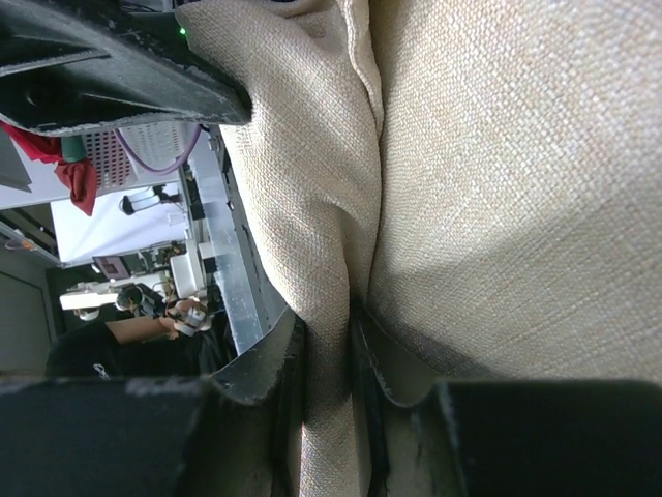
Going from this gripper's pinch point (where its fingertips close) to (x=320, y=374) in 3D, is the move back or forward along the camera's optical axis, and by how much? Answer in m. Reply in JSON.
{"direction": "back", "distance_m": 0.029}

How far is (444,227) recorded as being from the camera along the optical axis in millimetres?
95

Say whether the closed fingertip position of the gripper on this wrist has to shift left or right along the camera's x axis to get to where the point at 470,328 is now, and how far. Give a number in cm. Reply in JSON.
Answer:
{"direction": "right", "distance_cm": 3.3}

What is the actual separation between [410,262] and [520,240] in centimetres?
4.2

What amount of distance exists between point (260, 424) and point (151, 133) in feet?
2.47

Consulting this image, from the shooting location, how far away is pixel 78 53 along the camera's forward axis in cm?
10.0

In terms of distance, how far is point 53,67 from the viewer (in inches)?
4.50

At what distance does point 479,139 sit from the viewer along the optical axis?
0.258 feet

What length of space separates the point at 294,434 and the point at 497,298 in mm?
61

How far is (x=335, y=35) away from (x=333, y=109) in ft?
0.06

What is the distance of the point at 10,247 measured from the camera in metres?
3.42

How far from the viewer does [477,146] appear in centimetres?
7.9

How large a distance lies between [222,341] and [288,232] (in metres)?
1.04

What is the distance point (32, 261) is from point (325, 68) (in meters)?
4.42

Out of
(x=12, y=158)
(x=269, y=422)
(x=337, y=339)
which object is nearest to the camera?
(x=269, y=422)

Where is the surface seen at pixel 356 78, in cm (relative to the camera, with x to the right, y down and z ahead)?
(0.5, -4.4, 10.1)

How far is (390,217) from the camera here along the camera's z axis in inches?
4.65

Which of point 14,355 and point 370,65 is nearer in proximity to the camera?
point 370,65

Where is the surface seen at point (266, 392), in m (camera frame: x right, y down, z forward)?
(-0.011, 0.023, 0.067)

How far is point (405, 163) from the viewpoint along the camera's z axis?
0.342 feet

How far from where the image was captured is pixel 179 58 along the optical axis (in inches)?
3.77

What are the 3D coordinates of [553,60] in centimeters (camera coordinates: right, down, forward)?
(3.3, -2.9, 6.1)

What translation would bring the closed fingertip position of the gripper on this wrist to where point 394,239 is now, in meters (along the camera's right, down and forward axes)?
(0.019, -0.023, -0.031)

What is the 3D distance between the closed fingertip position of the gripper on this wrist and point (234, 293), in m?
0.45

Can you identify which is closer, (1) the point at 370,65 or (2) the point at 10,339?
(1) the point at 370,65

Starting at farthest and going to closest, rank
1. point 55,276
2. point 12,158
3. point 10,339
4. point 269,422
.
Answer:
1. point 55,276
2. point 10,339
3. point 12,158
4. point 269,422

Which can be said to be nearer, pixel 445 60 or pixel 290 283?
pixel 445 60
